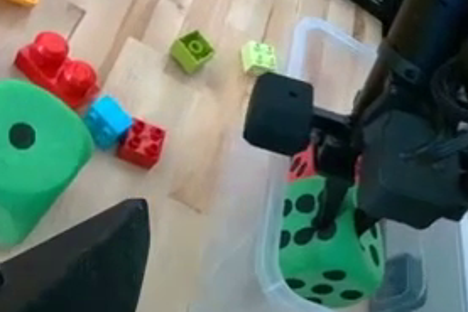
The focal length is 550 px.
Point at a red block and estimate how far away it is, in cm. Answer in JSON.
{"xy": [56, 73], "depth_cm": 44.1}
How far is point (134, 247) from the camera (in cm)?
9.8
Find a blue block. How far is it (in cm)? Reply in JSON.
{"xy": [108, 120], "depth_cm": 43.5}
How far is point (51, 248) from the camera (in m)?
0.081
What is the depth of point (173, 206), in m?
0.468
